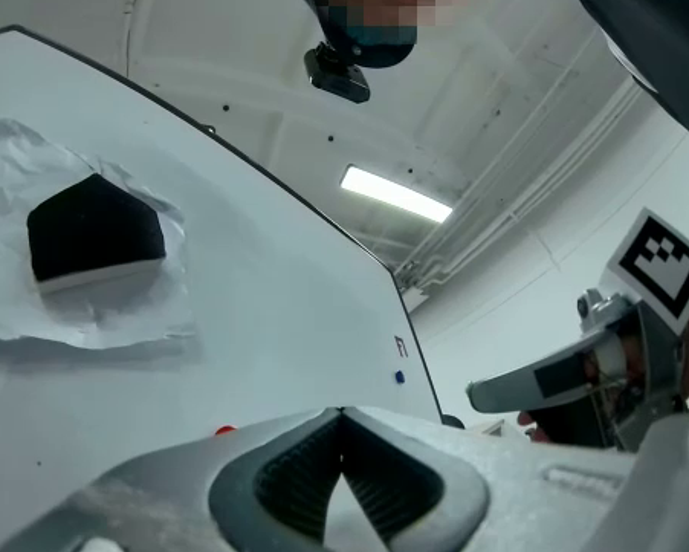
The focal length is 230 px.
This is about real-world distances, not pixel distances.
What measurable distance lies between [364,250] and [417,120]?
7.841ft

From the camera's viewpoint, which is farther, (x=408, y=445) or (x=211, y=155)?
(x=211, y=155)

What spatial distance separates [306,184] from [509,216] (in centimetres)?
239.9

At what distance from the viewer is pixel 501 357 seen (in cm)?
260.6

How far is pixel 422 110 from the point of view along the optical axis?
2203 millimetres

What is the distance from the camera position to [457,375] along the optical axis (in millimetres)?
3065

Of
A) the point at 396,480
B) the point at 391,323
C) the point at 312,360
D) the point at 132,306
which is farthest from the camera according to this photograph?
the point at 391,323

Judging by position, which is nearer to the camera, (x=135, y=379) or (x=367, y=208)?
(x=135, y=379)

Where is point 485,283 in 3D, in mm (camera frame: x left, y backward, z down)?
(-2005, -3033, 92)

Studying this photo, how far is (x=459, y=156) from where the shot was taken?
271.2 centimetres

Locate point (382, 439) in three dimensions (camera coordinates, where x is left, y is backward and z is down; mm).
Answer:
(-14, -70, 58)

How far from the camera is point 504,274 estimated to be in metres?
2.811

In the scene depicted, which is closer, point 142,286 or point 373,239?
point 142,286

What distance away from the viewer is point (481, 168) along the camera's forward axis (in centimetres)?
288.6

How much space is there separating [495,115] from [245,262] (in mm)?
3542

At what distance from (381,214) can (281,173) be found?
4.560 feet

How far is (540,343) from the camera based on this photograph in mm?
2237

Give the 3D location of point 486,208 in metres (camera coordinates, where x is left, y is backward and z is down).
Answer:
(-1.929, -2.840, -0.926)

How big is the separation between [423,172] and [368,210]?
85.4 cm

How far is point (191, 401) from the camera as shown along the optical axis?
150 mm

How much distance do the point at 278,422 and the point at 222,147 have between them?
1.577 feet

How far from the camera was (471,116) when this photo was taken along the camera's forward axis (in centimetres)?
231.9

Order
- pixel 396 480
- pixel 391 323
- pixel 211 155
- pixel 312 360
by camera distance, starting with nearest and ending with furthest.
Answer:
pixel 396 480, pixel 312 360, pixel 211 155, pixel 391 323
